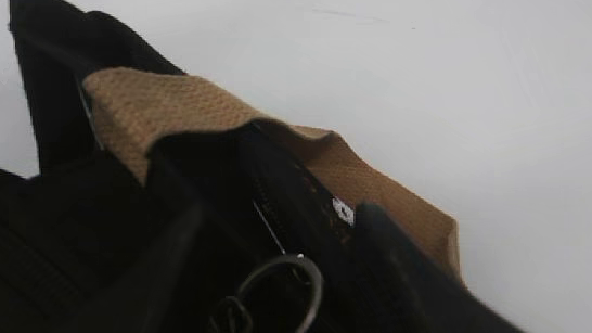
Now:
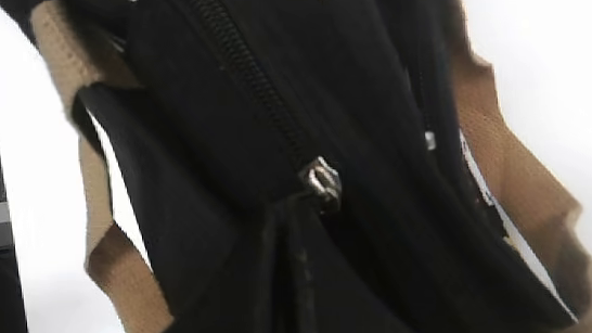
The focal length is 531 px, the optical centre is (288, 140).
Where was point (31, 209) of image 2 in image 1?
out of view
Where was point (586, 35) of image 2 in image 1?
[458, 124]
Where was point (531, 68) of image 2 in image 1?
[419, 160]
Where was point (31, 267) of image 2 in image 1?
out of view
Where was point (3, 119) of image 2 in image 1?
out of view
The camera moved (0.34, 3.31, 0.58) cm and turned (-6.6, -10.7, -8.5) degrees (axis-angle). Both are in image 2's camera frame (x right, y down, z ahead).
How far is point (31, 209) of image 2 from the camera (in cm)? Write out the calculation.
Same point in image 1: out of view, so can't triangulate
Estimated depth ≈ 32.5 cm
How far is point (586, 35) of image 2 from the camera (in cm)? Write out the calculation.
Same point in image 1: (458, 124)
Lens distortion: small
Without the rotation = (458, 124) rotated by (6.6, 10.7, 8.5) degrees = (583, 94)
Shift in y = 94 − 35 = 59 px
Pixels from centre = 94 − 140 = -46 px
Depth = (focal length × move down − pixels from centre × move ahead) ÷ shift = (531 × 3.31 − (-46) × 0.58) ÷ 59 = (1757.61 − (-26.68)) ÷ 59 = 1784.29 ÷ 59 = 30.2 cm
